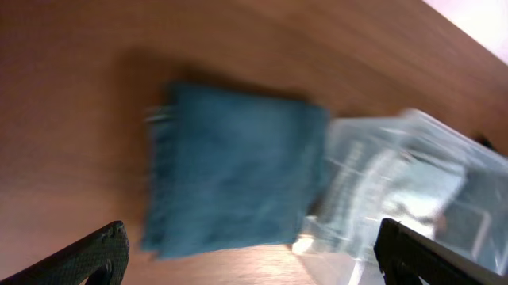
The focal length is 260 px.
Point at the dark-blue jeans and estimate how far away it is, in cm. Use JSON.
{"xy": [230, 182], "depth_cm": 30.4}
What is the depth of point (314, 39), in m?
0.383
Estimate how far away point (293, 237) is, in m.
0.378
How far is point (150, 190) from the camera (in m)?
0.321
